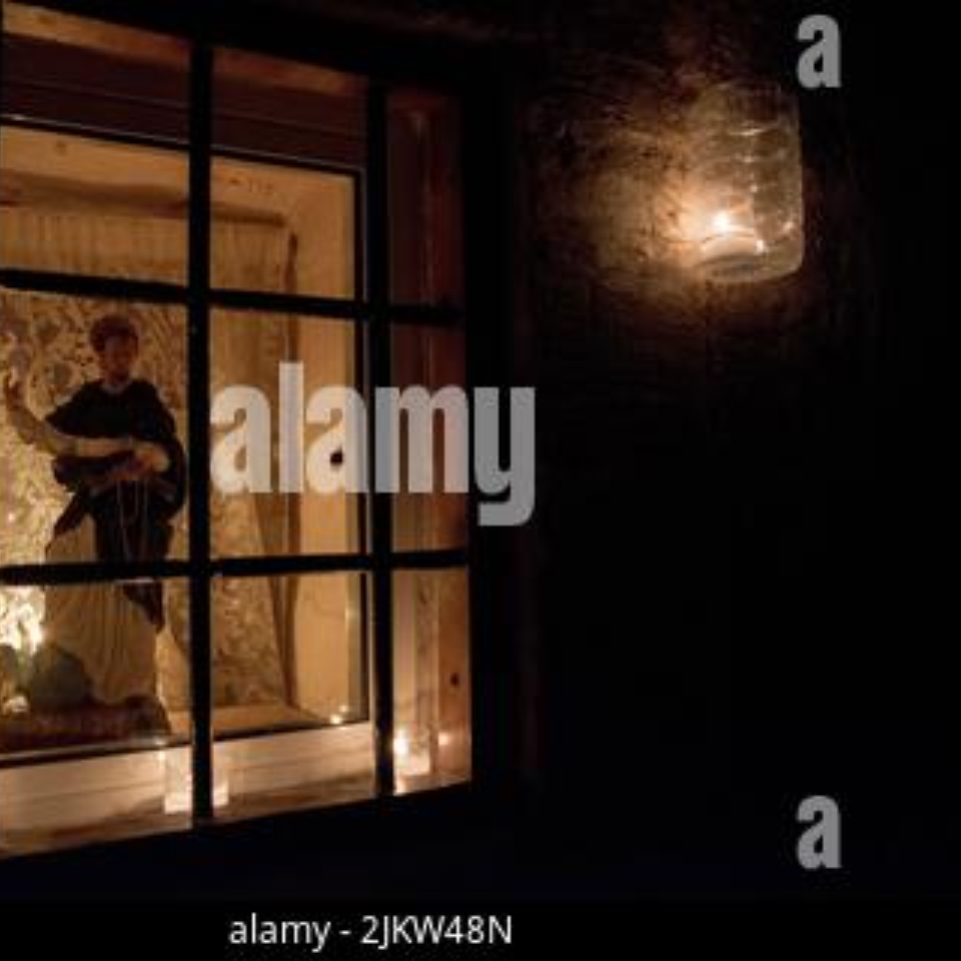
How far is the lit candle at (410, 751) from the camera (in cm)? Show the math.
Endpoints: (407, 725), (407, 778)
True span ≈ 16.8 cm
Span in the image = 778 − 725 = 53 px
Focal length ≈ 880 px
Distance from the camera = focal length × true span / span in the image = 880 × 16.8 / 53 = 278.9 cm
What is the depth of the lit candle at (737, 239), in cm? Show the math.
Endpoints: (698, 249), (769, 249)
True span ≈ 21.8 cm
Span in the image = 769 − 698 = 71 px
Distance from the camera = focal length × true span / span in the image = 880 × 21.8 / 71 = 270.2 cm
